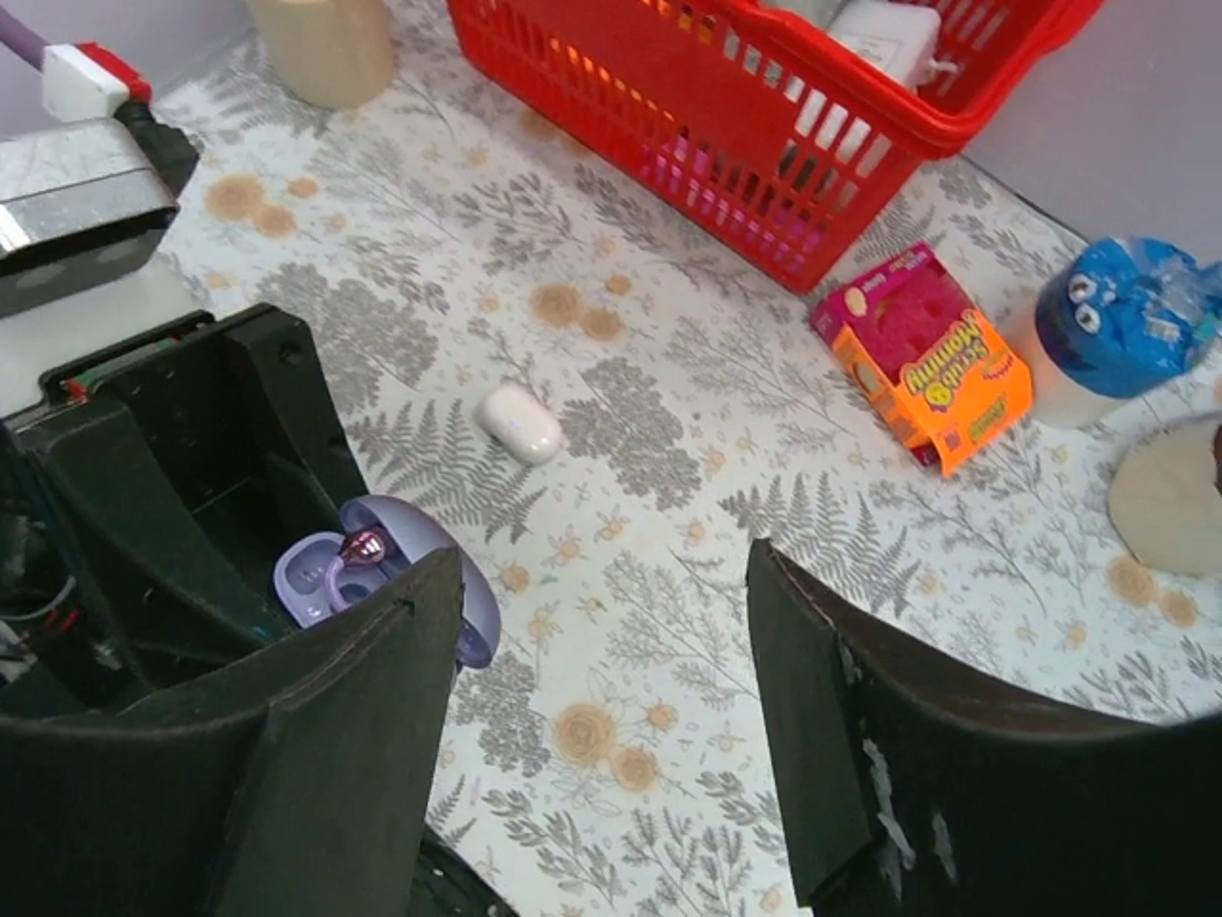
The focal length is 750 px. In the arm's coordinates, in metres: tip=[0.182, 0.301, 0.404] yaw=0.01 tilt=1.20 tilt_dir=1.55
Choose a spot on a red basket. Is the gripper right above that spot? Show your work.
Red basket: at (764, 115)
Going straight down, the gripper lands at: (573, 674)
Offset right in the picture: about 0.113 m
Offset up in the picture: about 0.332 m
Picture right, in the arm's axes = (cos(yaw), sin(yaw)) = (cos(0.01), sin(0.01)) = (1.000, 0.010)
Picture up, in the arm's axes = (-sin(yaw), cos(yaw)) = (-0.010, 1.000)
Move = offset right * picture right + offset up * picture up = 0.113 * (1.000, 0.010) + 0.332 * (-0.010, 1.000) = (0.110, 0.333) m
New position = tip + move = (0.182, 0.301) + (0.110, 0.333) = (0.292, 0.634) m
Distance to move = sqrt(0.110^2 + 0.333^2) = 0.351 m
Lined up (within 0.02 m)? 0.351 >= 0.02, so no
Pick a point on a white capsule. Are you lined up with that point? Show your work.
White capsule: at (520, 423)
Going straight down, the gripper lands at: (573, 674)
Offset right in the picture: about -0.041 m
Offset up in the picture: about 0.174 m
Picture right, in the arm's axes = (cos(yaw), sin(yaw)) = (cos(0.01), sin(0.01)) = (1.000, 0.010)
Picture up, in the arm's axes = (-sin(yaw), cos(yaw)) = (-0.010, 1.000)
Move = offset right * picture right + offset up * picture up = -0.041 * (1.000, 0.010) + 0.174 * (-0.010, 1.000) = (-0.043, 0.174) m
New position = tip + move = (0.182, 0.301) + (-0.043, 0.174) = (0.139, 0.475) m
Distance to move = sqrt((-0.043)^2 + 0.174^2) = 0.179 m
Lined up (within 0.02 m)? 0.179 >= 0.02, so no
